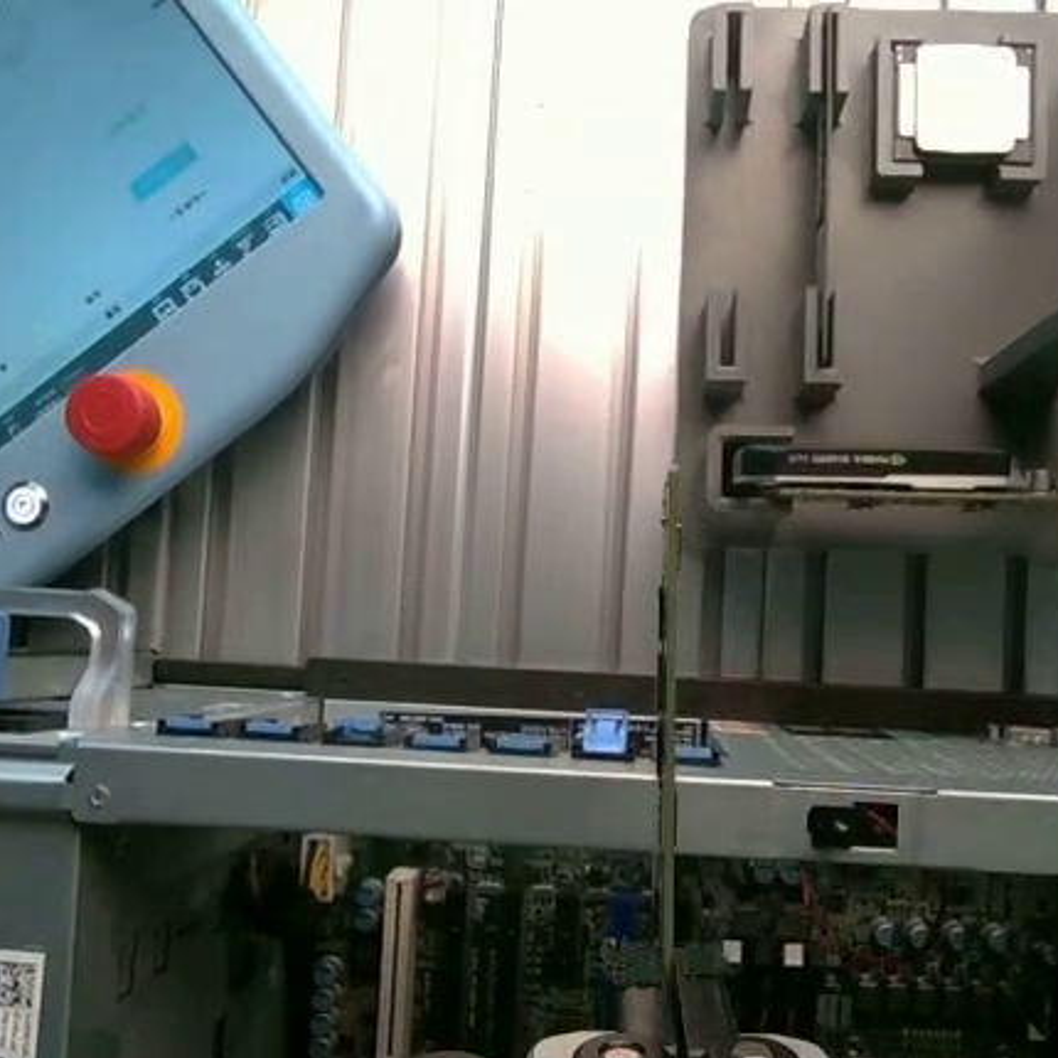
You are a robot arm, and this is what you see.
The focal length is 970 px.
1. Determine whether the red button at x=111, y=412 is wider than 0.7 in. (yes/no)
Yes
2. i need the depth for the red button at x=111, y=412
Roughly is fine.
About 33 cm
